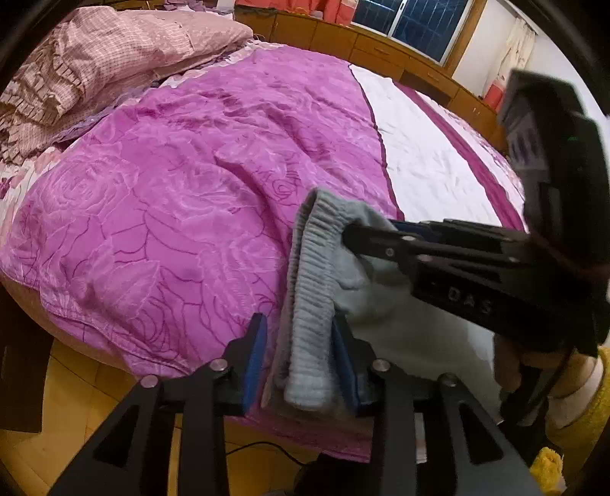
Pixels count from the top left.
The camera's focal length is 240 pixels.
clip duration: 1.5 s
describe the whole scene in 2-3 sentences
A bedroom seen through a wide-angle camera, with a large bed covered in a magenta rose-patterned and white spread and pink checked bedding piled at the upper left. In front, black gripper jaws hold a grey garment with a ribbed edge, and another black gripper device reaches in from the right with a hand near it. Wooden cabinetry and a window are in the background, and the floor is a yellowish wood tone.

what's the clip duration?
1.5 s

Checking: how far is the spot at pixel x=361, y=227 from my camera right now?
14.0 cm

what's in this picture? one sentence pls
Black grippers are holding a grey ribbed-edge piece of fabric at the edge of a bed with a magenta and white cover.

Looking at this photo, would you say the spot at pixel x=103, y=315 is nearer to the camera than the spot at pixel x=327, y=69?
yep

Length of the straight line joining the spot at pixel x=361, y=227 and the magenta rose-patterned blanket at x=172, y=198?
14.1 cm

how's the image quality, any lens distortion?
Fairly clear and well lit, with strong fisheye distortion and dark corners.

